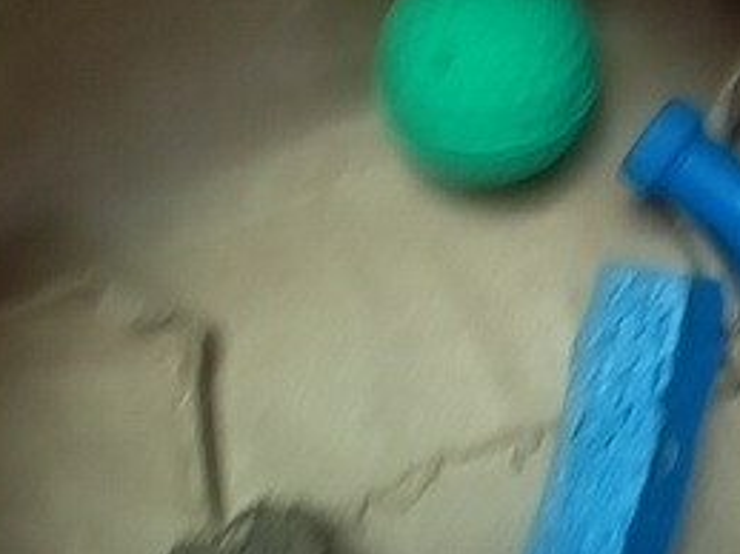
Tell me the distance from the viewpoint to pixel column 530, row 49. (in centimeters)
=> 15.8 centimeters
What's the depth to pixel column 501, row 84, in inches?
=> 6.2 inches
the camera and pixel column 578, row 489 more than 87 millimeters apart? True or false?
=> true
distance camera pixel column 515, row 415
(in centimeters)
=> 17.5 centimeters
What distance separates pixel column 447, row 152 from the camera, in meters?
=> 0.165 meters
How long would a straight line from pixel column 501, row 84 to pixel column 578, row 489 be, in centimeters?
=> 6.8 centimeters
